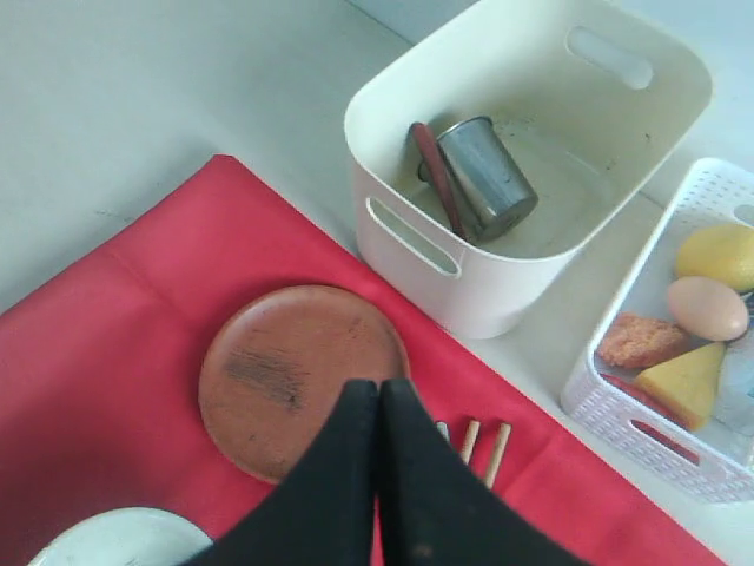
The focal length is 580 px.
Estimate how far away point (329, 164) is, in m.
0.546
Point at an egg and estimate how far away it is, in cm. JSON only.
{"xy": [705, 307], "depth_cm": 42.1}
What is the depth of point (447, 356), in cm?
43.6
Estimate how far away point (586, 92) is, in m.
0.502
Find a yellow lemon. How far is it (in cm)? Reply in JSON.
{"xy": [719, 252], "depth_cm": 44.2}
